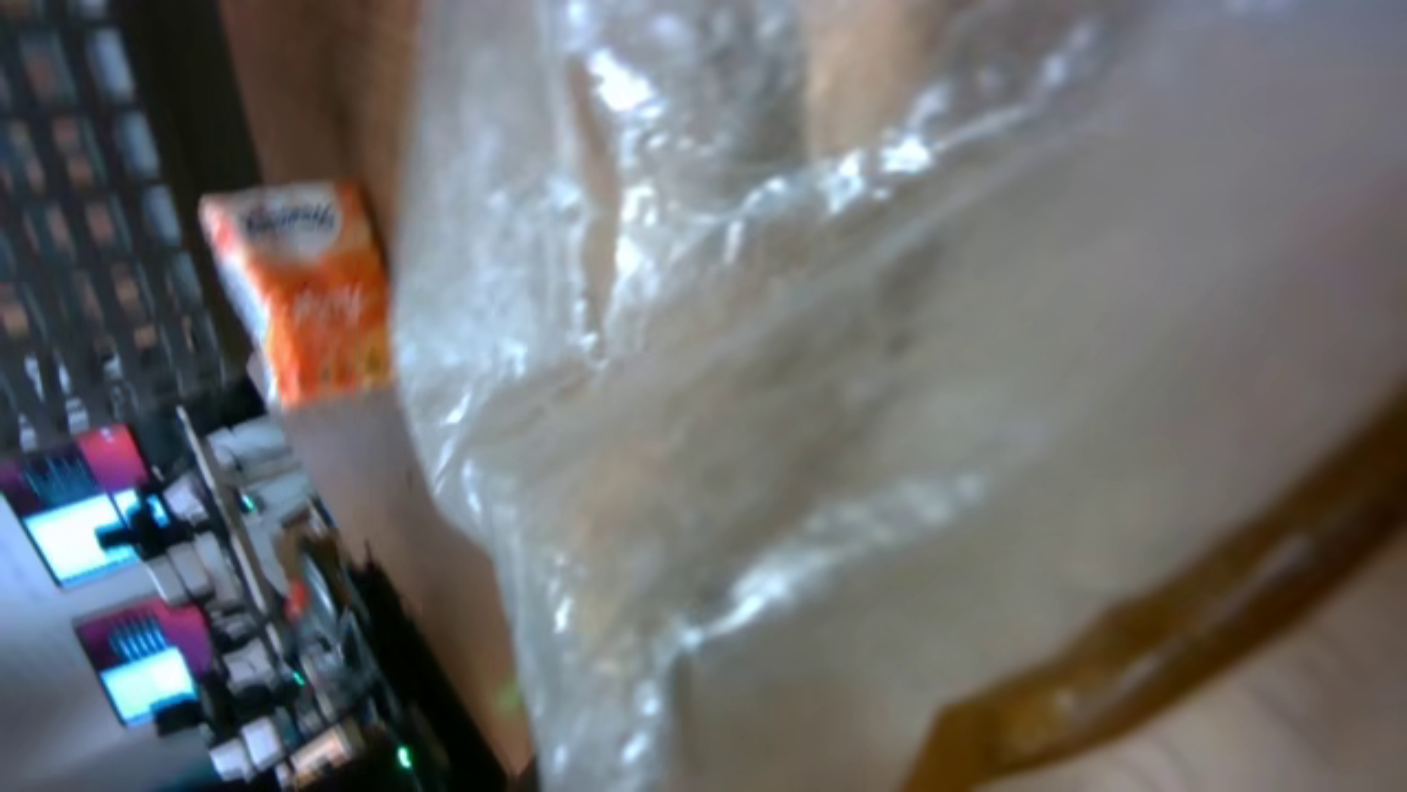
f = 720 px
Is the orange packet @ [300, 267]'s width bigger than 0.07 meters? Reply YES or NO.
NO
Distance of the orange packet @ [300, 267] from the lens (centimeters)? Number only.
24.6
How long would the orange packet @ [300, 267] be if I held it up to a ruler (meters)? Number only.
0.074
